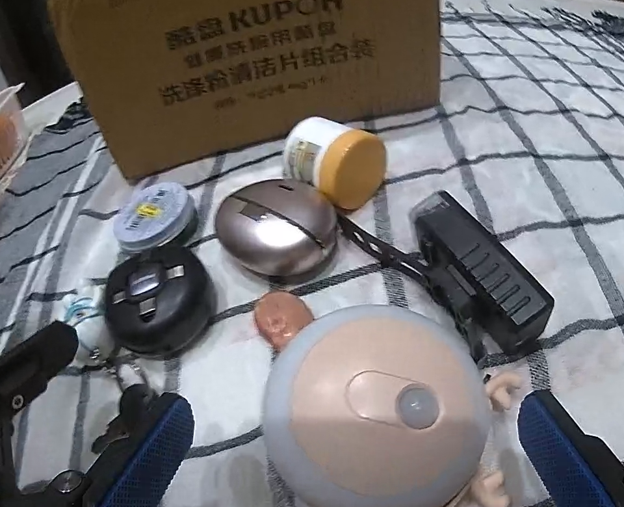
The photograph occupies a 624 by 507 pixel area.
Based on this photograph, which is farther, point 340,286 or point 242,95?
point 242,95

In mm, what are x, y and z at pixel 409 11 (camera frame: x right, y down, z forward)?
(54, -146, 203)

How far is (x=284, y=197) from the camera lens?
0.596 feet

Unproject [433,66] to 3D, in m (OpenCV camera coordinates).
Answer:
(0.076, -0.124, 0.235)

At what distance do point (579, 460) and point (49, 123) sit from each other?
63.5cm

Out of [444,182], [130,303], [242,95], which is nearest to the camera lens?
[130,303]

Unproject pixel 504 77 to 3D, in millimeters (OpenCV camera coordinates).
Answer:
(157, -152, 288)

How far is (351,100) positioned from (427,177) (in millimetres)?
78

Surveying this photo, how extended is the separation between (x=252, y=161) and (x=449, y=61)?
0.208 metres

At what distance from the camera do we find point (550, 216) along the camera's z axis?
0.589ft

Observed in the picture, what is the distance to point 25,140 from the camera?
43.5cm

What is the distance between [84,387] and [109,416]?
0.024 m

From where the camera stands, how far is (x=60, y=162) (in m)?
0.343

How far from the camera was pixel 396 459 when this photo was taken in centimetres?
9.3

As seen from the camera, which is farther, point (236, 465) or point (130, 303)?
point (130, 303)

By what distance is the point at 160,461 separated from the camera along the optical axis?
0.086m

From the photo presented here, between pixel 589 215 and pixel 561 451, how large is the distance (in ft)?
0.501

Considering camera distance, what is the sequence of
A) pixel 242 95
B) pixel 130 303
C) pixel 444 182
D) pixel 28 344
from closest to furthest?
1. pixel 28 344
2. pixel 130 303
3. pixel 444 182
4. pixel 242 95

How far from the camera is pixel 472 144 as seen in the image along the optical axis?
22.8cm

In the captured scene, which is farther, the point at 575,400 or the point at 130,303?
the point at 130,303

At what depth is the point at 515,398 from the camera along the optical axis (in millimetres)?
126

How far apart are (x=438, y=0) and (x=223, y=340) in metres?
0.224

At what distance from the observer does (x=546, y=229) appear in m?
0.175
